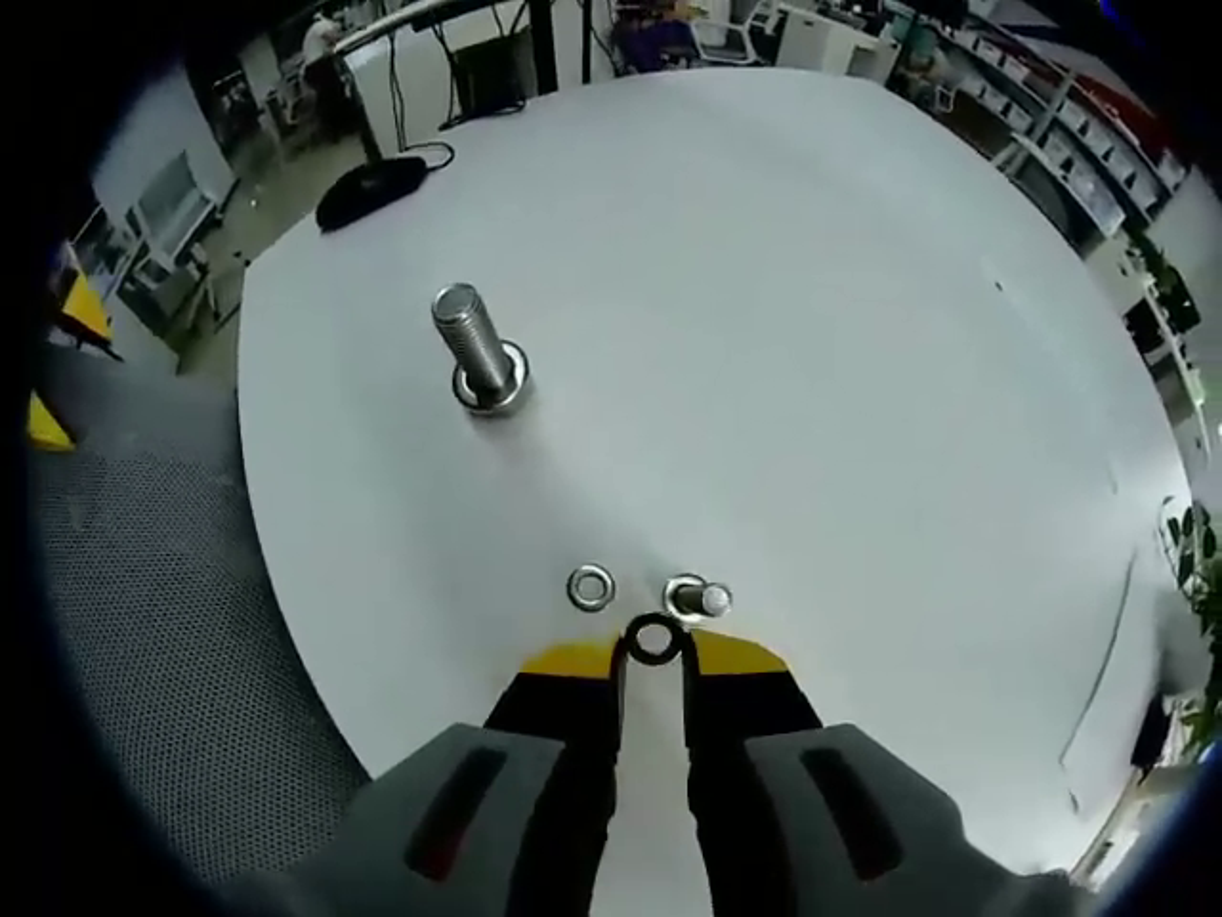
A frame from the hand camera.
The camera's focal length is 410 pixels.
The 3D distance between the white table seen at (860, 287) and the loose washer seen at (590, 585) comes to 23.9 cm.
The span of the loose washer from edge to edge is 1.9 cm.
The range from the camera to the large threaded stud is 13.6 cm.
